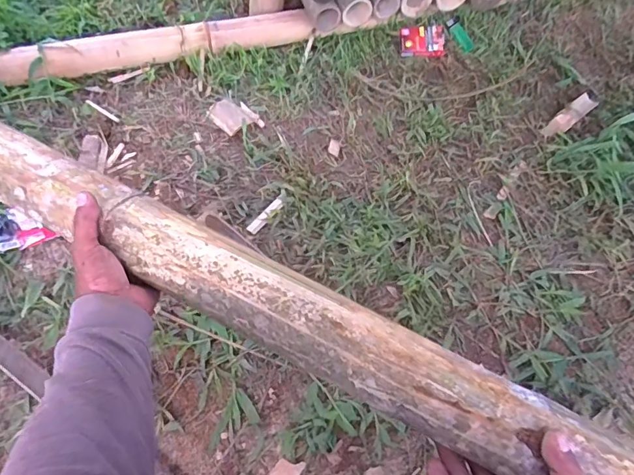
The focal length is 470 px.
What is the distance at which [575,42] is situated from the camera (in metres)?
1.09

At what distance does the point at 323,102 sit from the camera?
3.021 feet

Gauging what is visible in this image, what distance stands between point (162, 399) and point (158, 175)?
0.38 meters

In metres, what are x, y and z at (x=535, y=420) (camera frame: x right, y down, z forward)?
(0.190, 0.159, 0.404)

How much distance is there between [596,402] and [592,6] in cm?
95.8

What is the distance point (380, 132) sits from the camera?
0.90 metres

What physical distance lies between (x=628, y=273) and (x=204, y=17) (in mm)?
968

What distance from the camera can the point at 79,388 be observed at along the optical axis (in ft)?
1.15

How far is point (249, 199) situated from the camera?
0.79 m

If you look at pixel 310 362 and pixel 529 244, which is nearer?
pixel 310 362

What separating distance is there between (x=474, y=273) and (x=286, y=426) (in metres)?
0.38

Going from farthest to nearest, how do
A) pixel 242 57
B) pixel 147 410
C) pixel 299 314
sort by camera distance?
pixel 242 57, pixel 299 314, pixel 147 410

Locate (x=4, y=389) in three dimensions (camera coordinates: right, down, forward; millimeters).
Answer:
(-408, 199, 609)

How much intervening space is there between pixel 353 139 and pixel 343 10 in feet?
0.90

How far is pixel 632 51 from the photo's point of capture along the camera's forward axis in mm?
1089

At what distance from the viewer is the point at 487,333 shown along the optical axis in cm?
71.7

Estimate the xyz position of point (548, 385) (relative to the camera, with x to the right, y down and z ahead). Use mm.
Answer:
(338, 216, 681)

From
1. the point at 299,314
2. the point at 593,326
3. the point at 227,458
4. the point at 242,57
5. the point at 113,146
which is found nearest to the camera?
the point at 299,314

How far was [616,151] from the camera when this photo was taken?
0.91 meters

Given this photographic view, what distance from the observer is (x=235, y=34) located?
934 millimetres

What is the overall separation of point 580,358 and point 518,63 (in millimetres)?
640

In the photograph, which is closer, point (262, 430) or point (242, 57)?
point (262, 430)

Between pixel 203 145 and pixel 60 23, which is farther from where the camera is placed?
pixel 60 23
